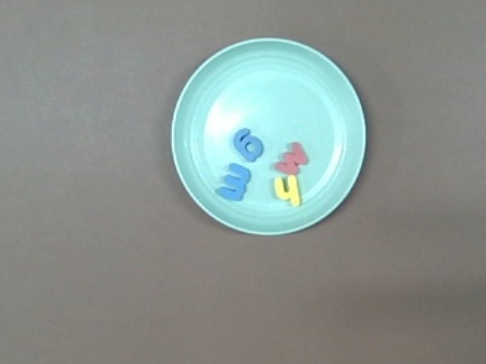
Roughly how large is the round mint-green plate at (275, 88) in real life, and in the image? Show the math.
Physical size ≈ 19.8 cm
Edges: (268, 38), (268, 234)
Size in pixels = 234 − 38 = 196 px
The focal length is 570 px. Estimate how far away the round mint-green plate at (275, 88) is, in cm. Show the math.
Depth = focal length × physical size / size in pixels = 570 × 19.8 / 196 = 57.6 cm
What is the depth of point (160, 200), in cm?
61.7
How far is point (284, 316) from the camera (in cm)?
64.0
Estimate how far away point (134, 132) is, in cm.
60.5
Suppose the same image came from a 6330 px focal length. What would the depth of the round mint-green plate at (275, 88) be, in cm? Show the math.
Depth = focal length × physical size / size in pixels = 6330 × 19.8 / 196 = 639.5 cm
